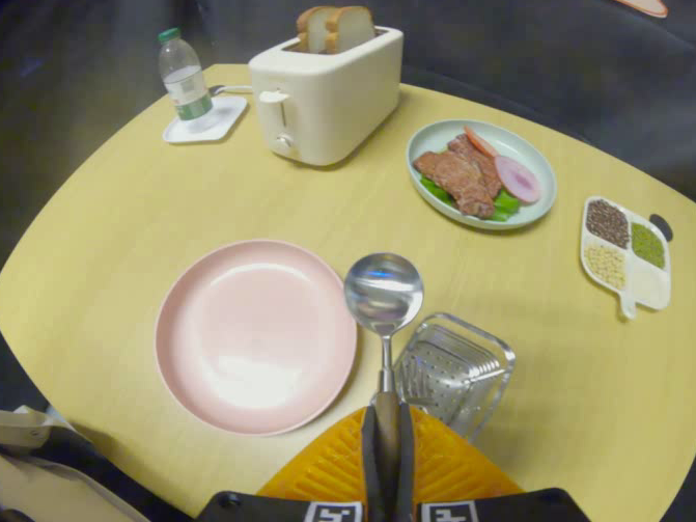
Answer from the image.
The spoon at [383, 305] nearer to the lens than the point at [565, 262]? (Y/N) -> Y
please estimate depth for the point at [439, 167]
(Unit: meters) Round it. Tell me briefly. -> Around 0.38 m.
Is it the case that the point at [581, 501] is closer to the camera than the point at [424, 95]? (Y/N) -> Y
How far into the scene is the point at [317, 27], counting from the camera? (Unit: meters) Round it. Tell me briefly. -> I'd say 0.32 m.
Quick one: depth of the point at [591, 411]? (Unit: meters) Round it. Tell me briefly. -> Maybe 0.25 m.
